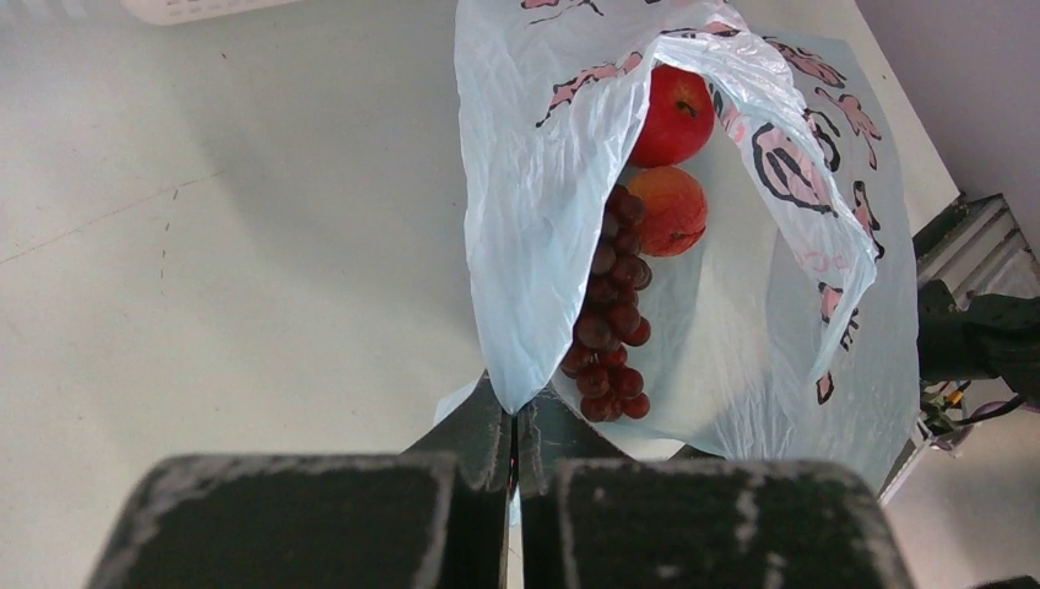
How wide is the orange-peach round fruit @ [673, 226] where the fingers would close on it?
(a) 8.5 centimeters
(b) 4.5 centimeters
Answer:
(b) 4.5 centimeters
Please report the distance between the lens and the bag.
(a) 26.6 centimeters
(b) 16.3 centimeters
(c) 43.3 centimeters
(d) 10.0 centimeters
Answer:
(c) 43.3 centimeters
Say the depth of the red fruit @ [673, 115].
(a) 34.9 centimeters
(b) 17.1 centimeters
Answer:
(a) 34.9 centimeters
